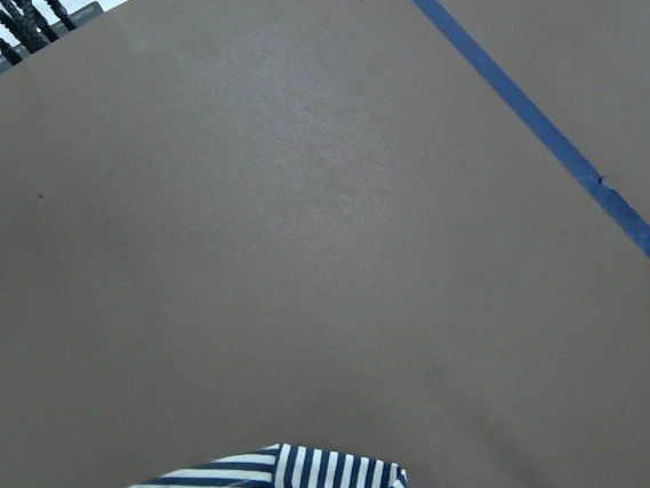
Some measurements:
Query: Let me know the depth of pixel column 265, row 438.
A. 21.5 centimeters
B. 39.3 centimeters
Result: A. 21.5 centimeters
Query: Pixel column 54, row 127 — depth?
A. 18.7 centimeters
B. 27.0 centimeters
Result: B. 27.0 centimeters
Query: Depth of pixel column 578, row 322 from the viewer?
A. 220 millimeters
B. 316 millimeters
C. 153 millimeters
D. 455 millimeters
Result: A. 220 millimeters
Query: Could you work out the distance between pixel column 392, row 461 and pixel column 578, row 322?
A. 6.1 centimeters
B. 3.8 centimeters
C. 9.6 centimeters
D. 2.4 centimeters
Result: C. 9.6 centimeters
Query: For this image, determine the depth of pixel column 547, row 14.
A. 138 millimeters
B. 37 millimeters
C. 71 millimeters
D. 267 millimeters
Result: D. 267 millimeters
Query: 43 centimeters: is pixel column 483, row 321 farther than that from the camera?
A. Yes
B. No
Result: B. No
